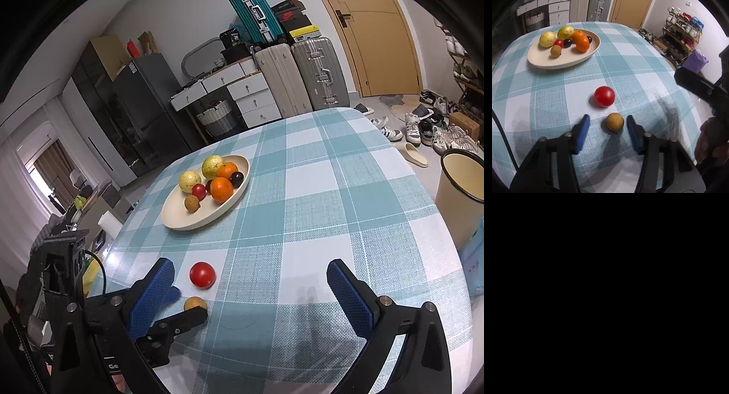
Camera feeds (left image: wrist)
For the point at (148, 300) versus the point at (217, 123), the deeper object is the point at (217, 123).
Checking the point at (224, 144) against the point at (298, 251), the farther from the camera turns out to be the point at (224, 144).
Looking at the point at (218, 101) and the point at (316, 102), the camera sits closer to the point at (316, 102).
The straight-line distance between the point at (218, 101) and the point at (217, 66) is 0.41 m.
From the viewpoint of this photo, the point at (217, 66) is 1.46 m away.
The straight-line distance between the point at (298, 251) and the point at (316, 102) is 1.60 m.
